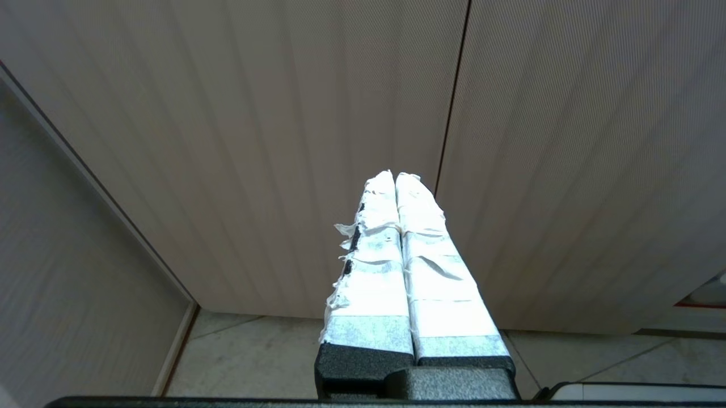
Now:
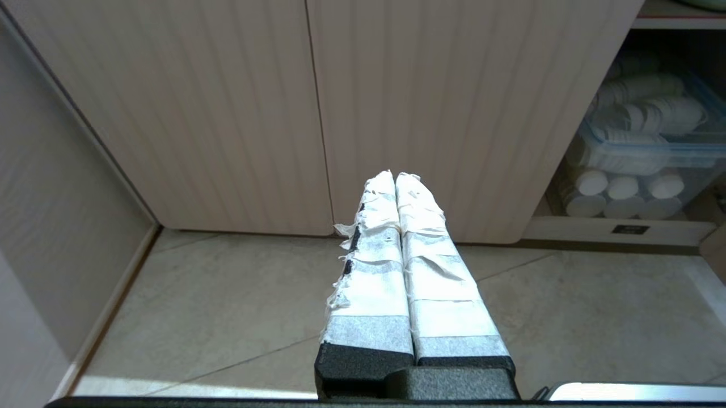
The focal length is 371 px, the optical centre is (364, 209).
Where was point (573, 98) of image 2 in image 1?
out of view
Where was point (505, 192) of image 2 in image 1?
[640, 291]
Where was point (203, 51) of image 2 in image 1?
[293, 147]
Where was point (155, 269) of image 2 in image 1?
[196, 361]
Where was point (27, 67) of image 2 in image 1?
[53, 157]
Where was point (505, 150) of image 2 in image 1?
[661, 253]
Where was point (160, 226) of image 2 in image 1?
[197, 306]
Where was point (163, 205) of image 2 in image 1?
[208, 292]
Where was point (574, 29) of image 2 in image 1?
out of view
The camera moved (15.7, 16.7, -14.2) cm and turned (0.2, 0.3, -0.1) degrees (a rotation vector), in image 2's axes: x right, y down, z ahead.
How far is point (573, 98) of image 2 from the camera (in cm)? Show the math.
Same point in image 1: out of view, so can't triangulate
Depth by eye ≈ 56.3 cm
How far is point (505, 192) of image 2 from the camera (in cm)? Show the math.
Same point in image 1: (640, 291)
Lens distortion: small
With the camera's turn undone = (640, 291) rotated by (-0.2, -0.3, 0.1) degrees = (637, 293)
Disparity in x = 637 − 505 = 132 px
Pixels from centre = 637 − 364 = 273 px
Depth = (focal length × move right − pixels from centre × move ahead) ÷ disparity = (371 × 15.7 − 273 × (-14.2)) ÷ 132 = (5824.7 − (-3876.6)) ÷ 132 = 9701.3 ÷ 132 = 73.5 cm
